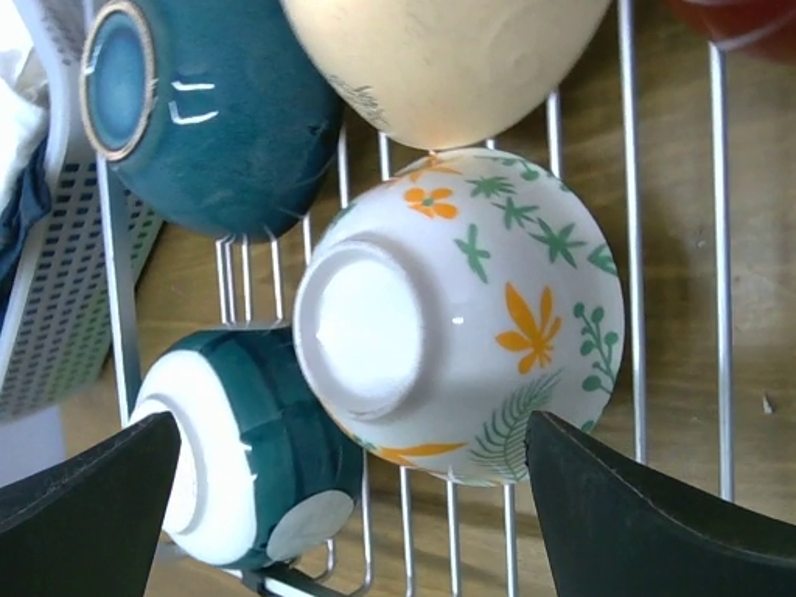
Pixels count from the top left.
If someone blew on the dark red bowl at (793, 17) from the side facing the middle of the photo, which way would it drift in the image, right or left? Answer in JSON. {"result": "right"}
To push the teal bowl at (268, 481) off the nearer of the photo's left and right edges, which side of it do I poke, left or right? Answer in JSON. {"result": "right"}
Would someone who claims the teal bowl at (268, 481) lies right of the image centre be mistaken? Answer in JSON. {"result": "yes"}
